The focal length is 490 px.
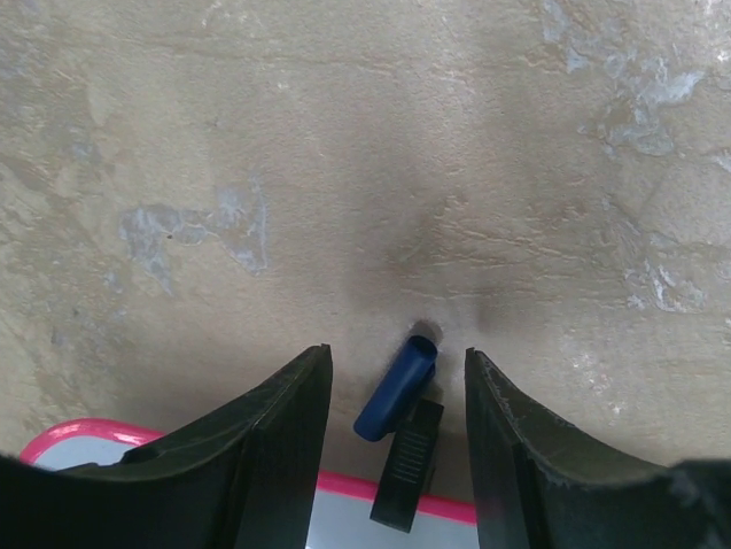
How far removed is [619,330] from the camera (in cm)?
14.3

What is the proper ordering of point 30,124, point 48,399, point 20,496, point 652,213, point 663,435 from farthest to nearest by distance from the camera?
1. point 48,399
2. point 30,124
3. point 663,435
4. point 652,213
5. point 20,496

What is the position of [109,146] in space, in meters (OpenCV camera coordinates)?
(-0.082, -0.041, 0.169)

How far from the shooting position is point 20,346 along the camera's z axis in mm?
215

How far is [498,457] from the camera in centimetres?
7.9

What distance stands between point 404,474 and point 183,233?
0.107 metres

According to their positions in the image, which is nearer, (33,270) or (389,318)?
(389,318)

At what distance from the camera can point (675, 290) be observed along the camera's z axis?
13.5 centimetres

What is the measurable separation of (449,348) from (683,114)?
96mm

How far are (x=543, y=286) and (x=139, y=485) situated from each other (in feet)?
0.407

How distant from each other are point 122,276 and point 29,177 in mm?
44

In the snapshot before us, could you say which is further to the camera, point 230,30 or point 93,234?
point 93,234

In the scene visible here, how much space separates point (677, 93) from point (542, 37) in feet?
0.123

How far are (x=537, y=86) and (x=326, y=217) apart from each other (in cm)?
7.2

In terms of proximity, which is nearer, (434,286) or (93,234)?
(434,286)

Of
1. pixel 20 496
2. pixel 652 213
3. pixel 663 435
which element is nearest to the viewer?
pixel 20 496

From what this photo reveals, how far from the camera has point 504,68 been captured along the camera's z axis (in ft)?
0.417

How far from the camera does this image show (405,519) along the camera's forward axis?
144mm

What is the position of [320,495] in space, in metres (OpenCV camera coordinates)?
(-0.014, 0.070, 0.157)

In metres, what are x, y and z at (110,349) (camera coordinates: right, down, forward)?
(-0.098, 0.029, 0.202)

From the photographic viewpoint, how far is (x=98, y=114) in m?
0.165

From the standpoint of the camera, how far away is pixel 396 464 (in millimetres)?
149

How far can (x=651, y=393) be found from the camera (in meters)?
0.148
